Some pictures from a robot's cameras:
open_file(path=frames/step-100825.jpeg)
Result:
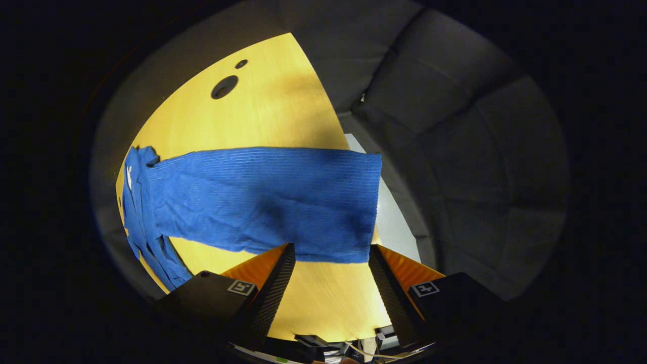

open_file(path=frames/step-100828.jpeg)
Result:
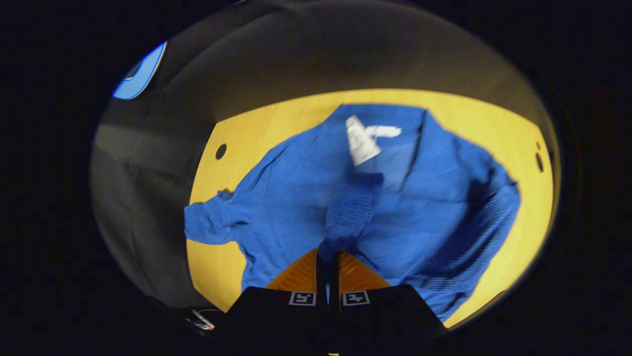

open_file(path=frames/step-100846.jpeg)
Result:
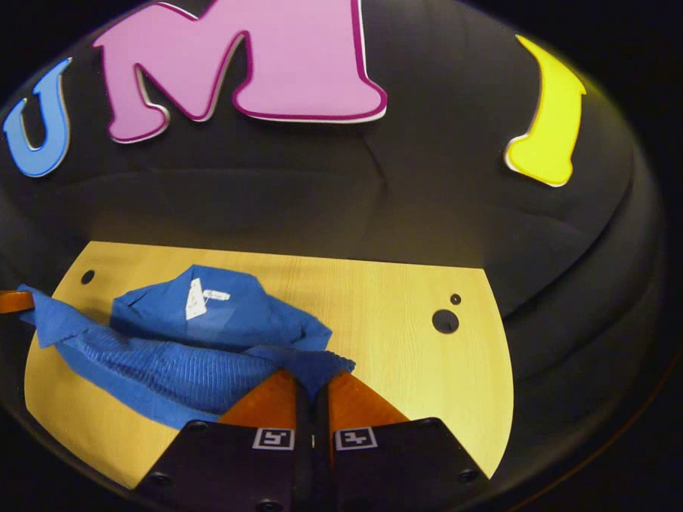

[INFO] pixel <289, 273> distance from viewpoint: 46 centimetres
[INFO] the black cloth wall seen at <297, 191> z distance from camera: 32 centimetres
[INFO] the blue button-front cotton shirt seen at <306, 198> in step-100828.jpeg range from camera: 25 centimetres
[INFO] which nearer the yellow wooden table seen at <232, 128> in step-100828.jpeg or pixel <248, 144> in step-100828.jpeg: pixel <248, 144> in step-100828.jpeg
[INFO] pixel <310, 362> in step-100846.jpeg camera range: 12 centimetres
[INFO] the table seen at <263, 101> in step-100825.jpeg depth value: 14 centimetres
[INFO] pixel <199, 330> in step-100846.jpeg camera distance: 34 centimetres
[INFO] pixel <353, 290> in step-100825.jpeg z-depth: 14 centimetres
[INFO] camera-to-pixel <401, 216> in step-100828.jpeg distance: 18 centimetres
